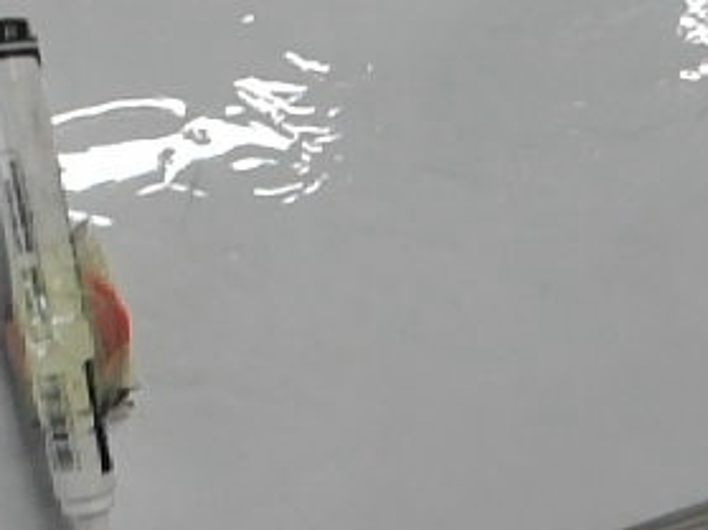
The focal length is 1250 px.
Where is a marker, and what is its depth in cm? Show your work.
Position in the image: (46, 290)
Opposite edges: (13, 312), (85, 299)
Span in the image = sqrt((85 - 13)**2 + (312 - 299)**2) = 73 px
Real span ~ 1.7 cm
Depth = focal length * real span / span in the image = 1250 * 1.7 / 73 = 29.1 cm
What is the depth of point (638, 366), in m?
0.36
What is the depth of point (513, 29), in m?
0.34
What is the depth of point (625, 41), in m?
0.35
